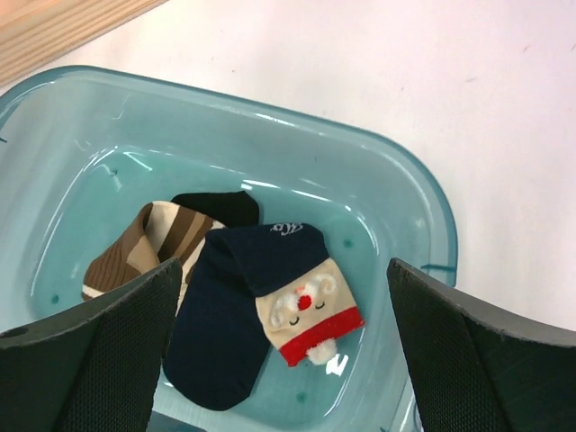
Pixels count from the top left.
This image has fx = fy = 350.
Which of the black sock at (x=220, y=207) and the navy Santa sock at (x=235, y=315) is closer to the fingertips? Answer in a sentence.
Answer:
Of the black sock at (x=220, y=207) and the navy Santa sock at (x=235, y=315), the fingertips are closer to the navy Santa sock.
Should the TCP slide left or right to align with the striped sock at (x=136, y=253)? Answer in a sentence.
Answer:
Relative to the end effector, the striped sock at (x=136, y=253) falls on the left.
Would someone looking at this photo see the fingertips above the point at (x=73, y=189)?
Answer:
No.
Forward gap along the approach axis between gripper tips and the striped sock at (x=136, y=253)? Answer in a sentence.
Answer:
The forward distance from the fingertips along the gripper's axis to the striped sock at (x=136, y=253) is 7.3 centimeters.
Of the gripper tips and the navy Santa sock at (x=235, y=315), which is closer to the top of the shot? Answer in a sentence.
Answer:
The gripper tips are closer to the top edge than the navy Santa sock at (x=235, y=315).
